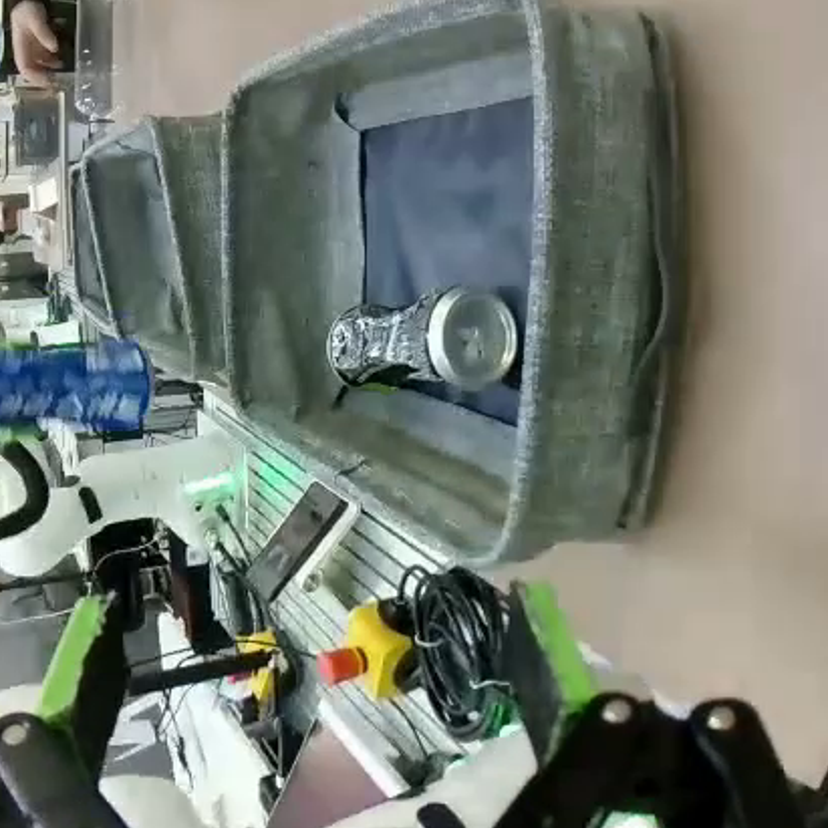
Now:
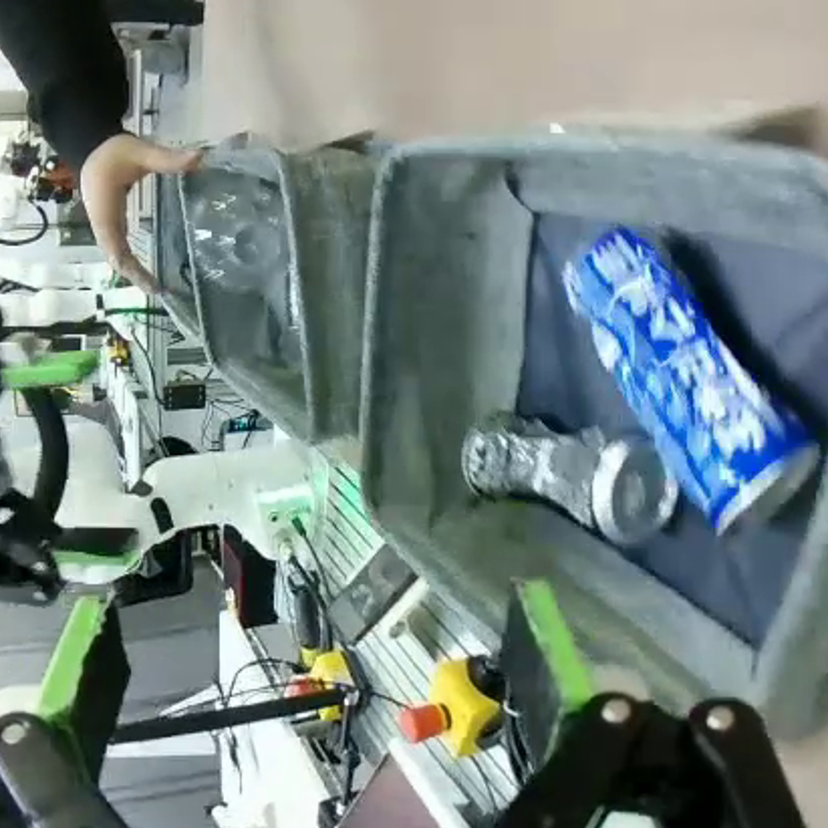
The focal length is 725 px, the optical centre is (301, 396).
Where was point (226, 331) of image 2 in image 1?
[133, 313]
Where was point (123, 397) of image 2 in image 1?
[64, 438]
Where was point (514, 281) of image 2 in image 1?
[351, 196]
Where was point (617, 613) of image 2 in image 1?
[460, 460]
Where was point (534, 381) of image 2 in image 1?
[377, 277]
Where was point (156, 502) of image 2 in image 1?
[83, 490]
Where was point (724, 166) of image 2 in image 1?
[438, 6]
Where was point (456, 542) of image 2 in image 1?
[316, 426]
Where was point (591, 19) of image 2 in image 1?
out of view
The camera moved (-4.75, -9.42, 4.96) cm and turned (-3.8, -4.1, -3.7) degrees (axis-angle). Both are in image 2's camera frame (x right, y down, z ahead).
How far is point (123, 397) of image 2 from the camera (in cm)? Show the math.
In image 1: (64, 438)
Lens distortion: too large to triangulate
Depth by eye ~ 277.9 cm
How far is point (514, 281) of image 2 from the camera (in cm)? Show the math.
In image 1: (351, 196)
Lens distortion: too large to triangulate
Depth by eye ~ 40.6 cm
